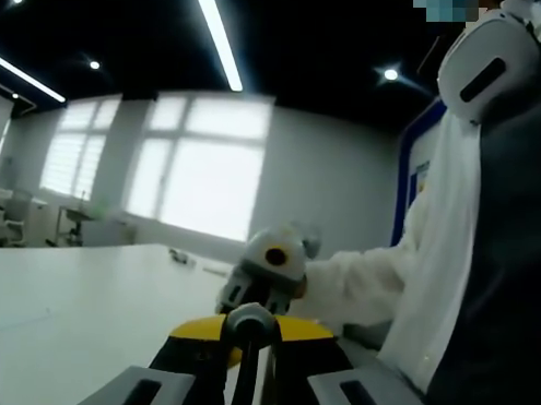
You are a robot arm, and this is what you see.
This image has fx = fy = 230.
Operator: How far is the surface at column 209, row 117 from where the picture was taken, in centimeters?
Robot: I'd estimate 248.1 centimeters.
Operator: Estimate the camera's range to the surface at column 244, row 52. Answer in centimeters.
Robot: 195.3 centimeters from the camera.
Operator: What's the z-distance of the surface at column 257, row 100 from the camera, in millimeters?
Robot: Estimated at 2483 millimeters.
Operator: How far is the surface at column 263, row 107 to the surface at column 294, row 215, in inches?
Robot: Roughly 49.5 inches.
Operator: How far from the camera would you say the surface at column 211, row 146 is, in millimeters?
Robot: Somewhere near 2447 millimeters.
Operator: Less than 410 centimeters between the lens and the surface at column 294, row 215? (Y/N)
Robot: Y
